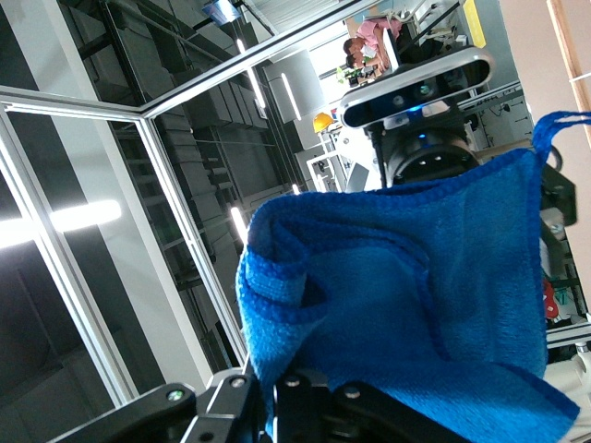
Depth of point <456, 146> from the viewer? A rough figure will do. Write numbers in words. Eight inches
Depth of the towel located at <416, 315> from the viewer? A rough figure will do. Write numbers in words. Six inches
Depth of point <243, 426> from the viewer? A rough figure will do. Write numbers in words. Four inches
Depth of point <534, 295> from the viewer? A rough figure will do. Write numbers in words. Six inches
Depth of point <383, 235> from the viewer? A rough figure will do. Write numbers in words. Five inches
Depth of point <511, 19> from the viewer? A rough figure will do. Write numbers in words. Thirty-seven inches
Would point <295, 289> be farther from the viewpoint than point <488, 323>? Return a boolean. False
